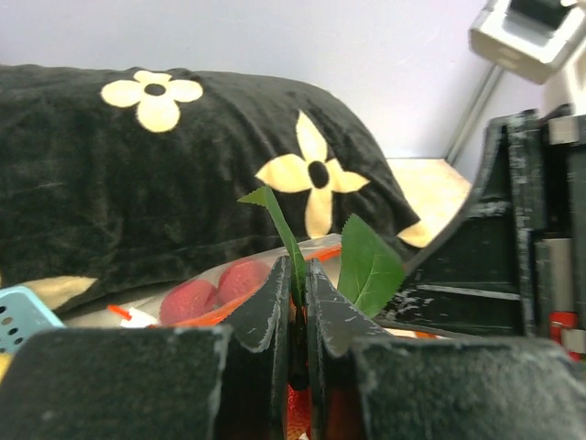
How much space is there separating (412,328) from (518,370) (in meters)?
0.166

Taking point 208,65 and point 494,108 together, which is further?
point 494,108

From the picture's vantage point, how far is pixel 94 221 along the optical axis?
32.6 centimetres

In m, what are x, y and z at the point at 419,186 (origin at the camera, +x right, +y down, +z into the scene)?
(0.260, -0.072, 0.760)

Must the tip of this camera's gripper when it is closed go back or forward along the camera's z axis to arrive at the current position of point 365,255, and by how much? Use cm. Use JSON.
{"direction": "forward", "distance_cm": 2.4}

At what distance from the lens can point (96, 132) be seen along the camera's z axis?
329 millimetres

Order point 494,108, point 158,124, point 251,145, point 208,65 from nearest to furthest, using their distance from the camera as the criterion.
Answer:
point 158,124
point 251,145
point 208,65
point 494,108

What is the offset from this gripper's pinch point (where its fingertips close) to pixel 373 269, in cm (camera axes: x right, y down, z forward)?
(3.5, 0.4, 2.2)

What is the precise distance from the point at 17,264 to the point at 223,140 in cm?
21.6

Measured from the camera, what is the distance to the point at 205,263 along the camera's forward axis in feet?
1.306

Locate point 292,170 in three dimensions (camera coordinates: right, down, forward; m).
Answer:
(-0.006, -0.058, 0.415)

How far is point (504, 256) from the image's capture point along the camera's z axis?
156mm

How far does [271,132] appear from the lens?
0.413 m

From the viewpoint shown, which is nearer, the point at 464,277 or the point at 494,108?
the point at 464,277

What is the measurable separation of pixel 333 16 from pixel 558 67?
56.0 centimetres

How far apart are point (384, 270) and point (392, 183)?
13.49 inches

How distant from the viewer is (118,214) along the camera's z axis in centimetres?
33.7

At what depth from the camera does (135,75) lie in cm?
39.2

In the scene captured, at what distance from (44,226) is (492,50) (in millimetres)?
350

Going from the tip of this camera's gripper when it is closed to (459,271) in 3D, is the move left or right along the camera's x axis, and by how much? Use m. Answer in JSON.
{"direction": "right", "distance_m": 0.075}

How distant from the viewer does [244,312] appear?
90 millimetres

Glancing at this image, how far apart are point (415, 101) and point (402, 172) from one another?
0.532 feet

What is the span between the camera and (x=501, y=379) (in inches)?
1.22

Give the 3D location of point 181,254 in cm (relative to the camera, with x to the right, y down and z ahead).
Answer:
(-12.5, 3.6, 38.6)

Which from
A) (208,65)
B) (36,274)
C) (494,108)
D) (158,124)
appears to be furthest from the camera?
(494,108)

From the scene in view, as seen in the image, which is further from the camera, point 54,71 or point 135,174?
point 54,71

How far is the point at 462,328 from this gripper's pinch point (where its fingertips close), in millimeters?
88
